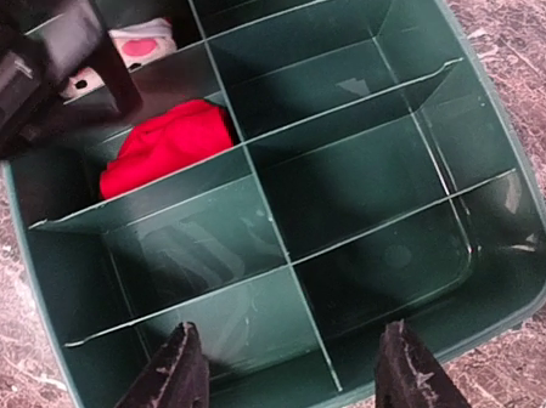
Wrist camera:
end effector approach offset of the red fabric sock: 15.0 centimetres
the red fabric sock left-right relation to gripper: left
